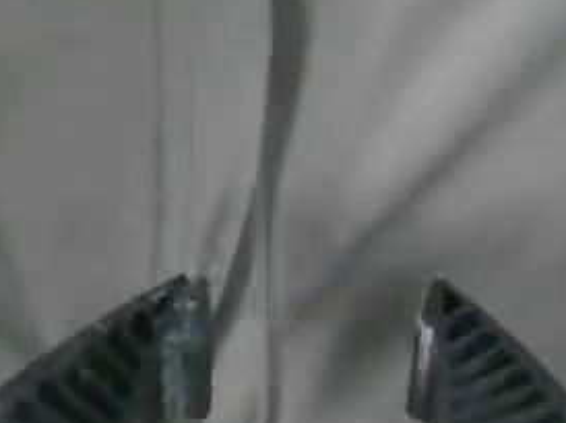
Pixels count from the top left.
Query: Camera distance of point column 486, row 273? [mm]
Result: 168 millimeters
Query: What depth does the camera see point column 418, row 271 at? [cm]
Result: 16.9 centimeters
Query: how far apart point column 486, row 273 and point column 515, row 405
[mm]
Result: 64 millimeters
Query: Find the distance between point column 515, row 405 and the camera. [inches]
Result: 4.2 inches
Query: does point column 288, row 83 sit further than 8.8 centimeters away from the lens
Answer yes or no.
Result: Yes
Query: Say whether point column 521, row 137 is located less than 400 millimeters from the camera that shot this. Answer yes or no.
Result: Yes
